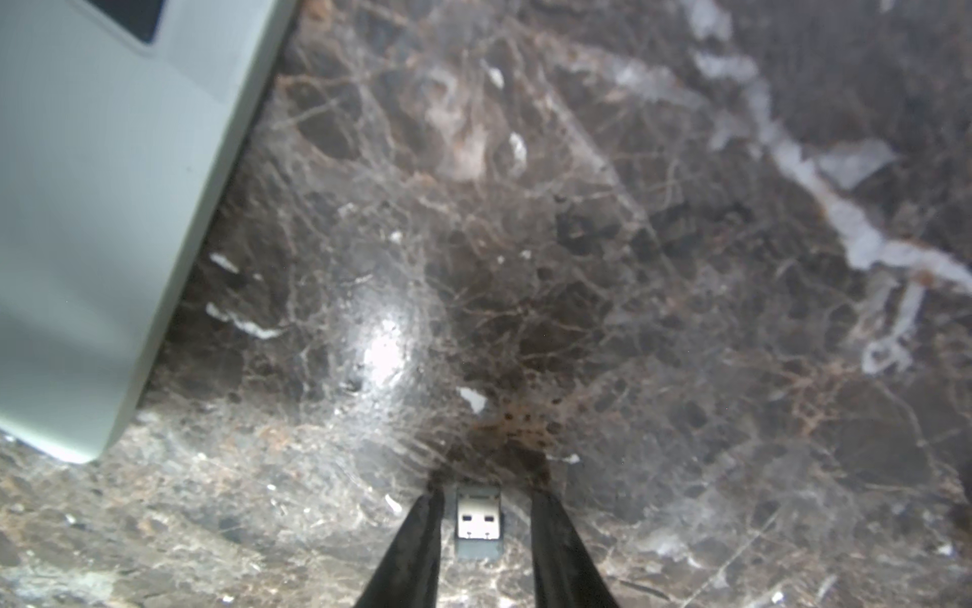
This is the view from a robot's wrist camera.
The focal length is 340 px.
The gripper backs away from the laptop at (x=105, y=210) by moving to the right.
With the laptop at (x=105, y=210) as the reference, the wireless mouse receiver at (x=477, y=522) lies to the right in the picture.
Toward the laptop at (x=105, y=210), the wireless mouse receiver at (x=477, y=522) must move in the image in this vertical direction: up.
Pushing the wireless mouse receiver at (x=477, y=522) to the laptop at (x=105, y=210) moves it, in depth from the camera, closer
